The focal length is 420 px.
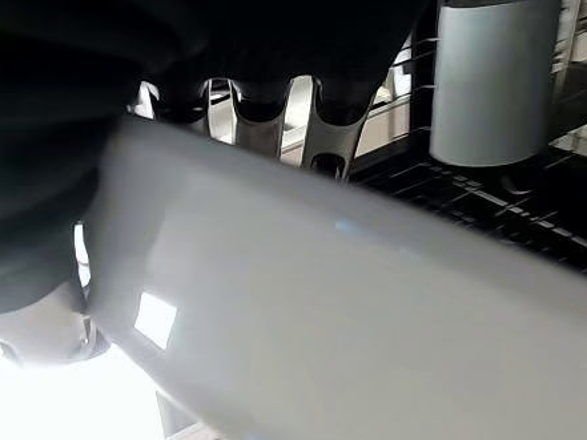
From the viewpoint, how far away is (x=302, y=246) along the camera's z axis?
7.3 cm

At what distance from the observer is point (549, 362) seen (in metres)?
0.07

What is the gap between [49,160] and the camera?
0.204 ft

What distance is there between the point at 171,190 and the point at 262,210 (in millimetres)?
19

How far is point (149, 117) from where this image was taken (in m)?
0.08

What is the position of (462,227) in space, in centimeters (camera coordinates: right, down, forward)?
(2.7, 0.2, 7.5)

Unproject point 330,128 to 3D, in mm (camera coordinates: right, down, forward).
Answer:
(11, -27, 133)

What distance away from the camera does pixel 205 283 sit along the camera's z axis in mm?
79

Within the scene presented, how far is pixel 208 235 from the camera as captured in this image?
76mm

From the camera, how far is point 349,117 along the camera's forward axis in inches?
4.95

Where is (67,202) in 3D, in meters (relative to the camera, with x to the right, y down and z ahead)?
(-0.040, -0.003, 0.070)

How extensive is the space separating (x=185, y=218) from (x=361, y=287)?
34 mm

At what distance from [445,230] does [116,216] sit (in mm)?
60

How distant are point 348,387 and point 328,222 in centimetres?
3.2

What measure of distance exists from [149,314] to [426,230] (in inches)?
2.16

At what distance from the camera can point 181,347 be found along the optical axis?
3.23 inches

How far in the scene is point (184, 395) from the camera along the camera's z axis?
0.08 m

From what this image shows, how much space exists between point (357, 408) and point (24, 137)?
7.2cm
